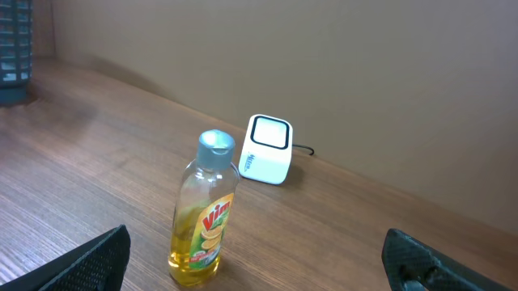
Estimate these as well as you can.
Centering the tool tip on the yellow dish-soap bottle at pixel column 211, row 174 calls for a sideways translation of 4 centimetres to the left.
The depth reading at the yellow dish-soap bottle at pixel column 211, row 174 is 23 centimetres.
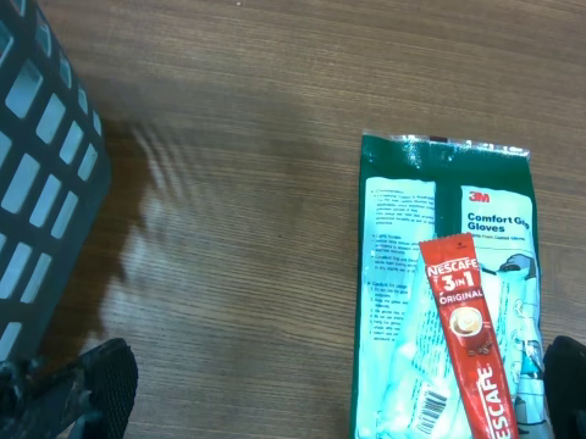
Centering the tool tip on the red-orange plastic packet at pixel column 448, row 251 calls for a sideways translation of 6 centimetres to the right.
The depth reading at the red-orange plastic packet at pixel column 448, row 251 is 24 centimetres.
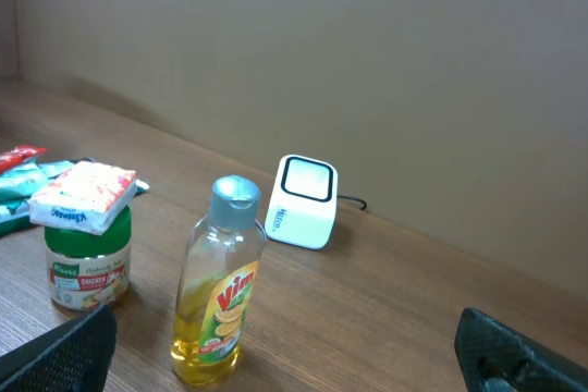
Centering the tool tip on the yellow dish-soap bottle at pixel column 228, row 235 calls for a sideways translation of 4 centimetres to the left.
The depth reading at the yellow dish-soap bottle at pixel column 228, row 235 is 23 centimetres.
